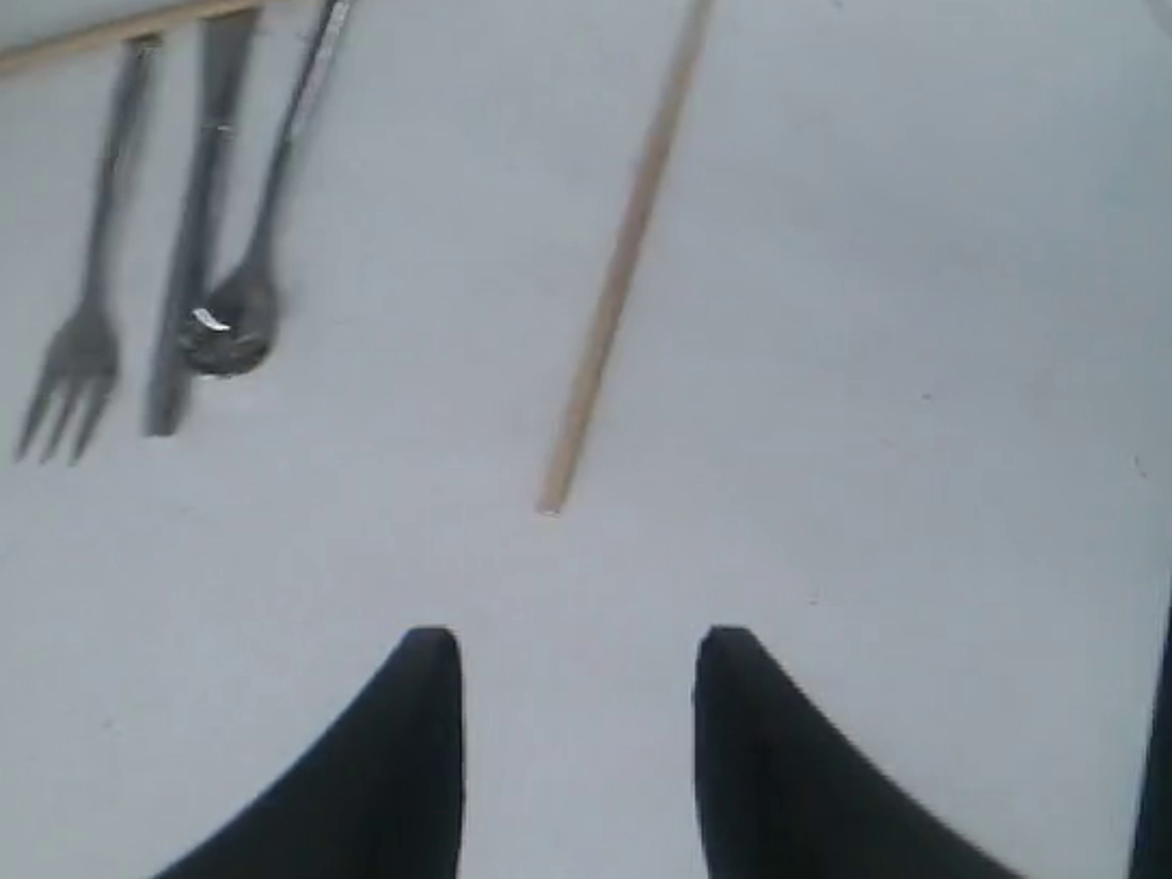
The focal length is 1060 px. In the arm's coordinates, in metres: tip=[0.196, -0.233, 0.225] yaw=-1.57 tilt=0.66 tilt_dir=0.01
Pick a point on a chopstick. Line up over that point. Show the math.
Chopstick: at (158, 20)
Where the gripper would land: (572, 731)
Offset right in the image ≈ -0.146 m
Offset up in the image ≈ 0.241 m
Image right, in the arm's axes = (cos(yaw), sin(yaw)) = (cos(-1.57), sin(-1.57)) = (0.001, -1.000)
Image up, in the arm's axes = (-sin(yaw), cos(yaw)) = (1.000, 0.001)
Move = offset right × image right + offset up × image up = -0.146 × (0.001, -1.000) + 0.241 × (1.000, 0.001) = (0.241, 0.146) m
New position = tip + move = (0.196, -0.233) + (0.241, 0.146) = (0.437, -0.087) m
Length of the move = √(0.241² + 0.146²) = 0.282 m
Lined up before moving (within 0.02 m)? 0.282 ≥ 0.02, so no
